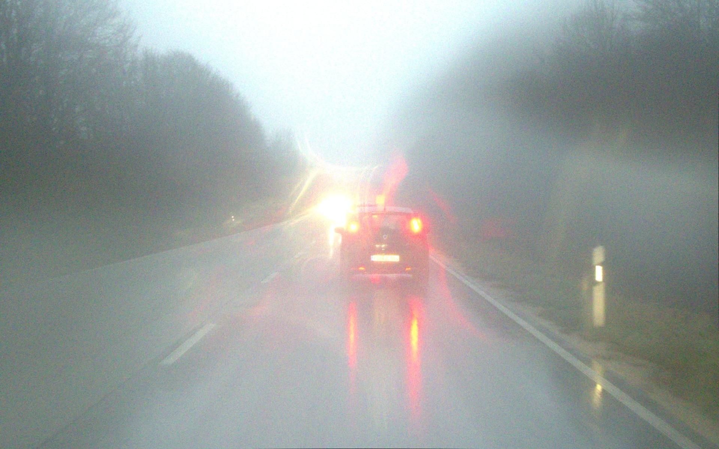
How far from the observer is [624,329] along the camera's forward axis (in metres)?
15.2

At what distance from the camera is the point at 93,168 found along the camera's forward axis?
164ft

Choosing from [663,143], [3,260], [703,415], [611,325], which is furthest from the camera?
[663,143]

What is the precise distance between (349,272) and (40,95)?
21.6 metres

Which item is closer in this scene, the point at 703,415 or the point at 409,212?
the point at 703,415

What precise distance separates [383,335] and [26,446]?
1514 centimetres

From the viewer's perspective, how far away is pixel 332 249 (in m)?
22.9

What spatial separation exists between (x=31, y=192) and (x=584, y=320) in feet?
84.8

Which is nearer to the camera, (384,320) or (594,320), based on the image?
(594,320)

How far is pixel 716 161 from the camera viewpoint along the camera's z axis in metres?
25.4

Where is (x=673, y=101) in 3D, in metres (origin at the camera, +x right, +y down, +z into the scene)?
(9.56, -3.54, 38.78)

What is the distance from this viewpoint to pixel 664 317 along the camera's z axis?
1663 cm

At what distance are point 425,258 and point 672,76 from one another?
59.8 ft

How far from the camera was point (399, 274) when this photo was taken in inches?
901

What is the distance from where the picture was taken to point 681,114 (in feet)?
127

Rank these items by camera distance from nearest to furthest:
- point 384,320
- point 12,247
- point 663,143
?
point 384,320
point 12,247
point 663,143

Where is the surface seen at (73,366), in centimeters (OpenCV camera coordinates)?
(-253, 130, 1146)

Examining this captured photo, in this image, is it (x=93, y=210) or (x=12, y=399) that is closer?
(x=12, y=399)

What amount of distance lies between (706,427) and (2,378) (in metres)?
5.72

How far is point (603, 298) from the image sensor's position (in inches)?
606

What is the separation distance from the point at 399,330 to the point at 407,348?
346 mm

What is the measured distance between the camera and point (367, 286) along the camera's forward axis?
2282 cm

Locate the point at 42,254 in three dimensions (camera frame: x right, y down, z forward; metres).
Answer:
(-8.08, 0.87, 32.99)
